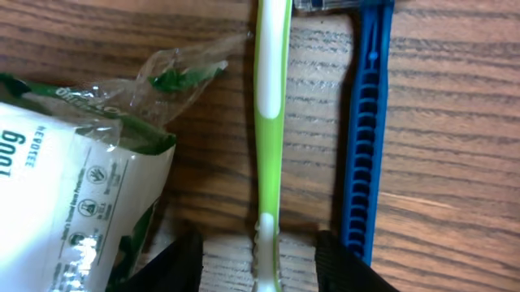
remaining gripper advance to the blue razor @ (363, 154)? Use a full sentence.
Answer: In the gripper's forward direction, the gap from the tips to the blue razor @ (363, 154) measures 0.5 centimeters.
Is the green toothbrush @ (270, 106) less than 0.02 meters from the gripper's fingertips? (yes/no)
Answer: No.
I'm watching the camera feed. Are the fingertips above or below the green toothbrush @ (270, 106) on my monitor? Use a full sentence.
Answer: The fingertips appear below the green toothbrush @ (270, 106) in the image.
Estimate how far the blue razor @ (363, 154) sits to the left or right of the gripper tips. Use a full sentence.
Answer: Relative to the jaws, the side-to-side position of the blue razor @ (363, 154) is 3.4 centimeters right.
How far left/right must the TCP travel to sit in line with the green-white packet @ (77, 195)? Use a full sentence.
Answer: The lateral offset of the green-white packet @ (77, 195) from the gripper fingertips is 4.3 centimeters left.
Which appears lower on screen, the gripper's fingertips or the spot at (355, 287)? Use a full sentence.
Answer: In the image, the spot at (355, 287) appears lower than the gripper's fingertips.
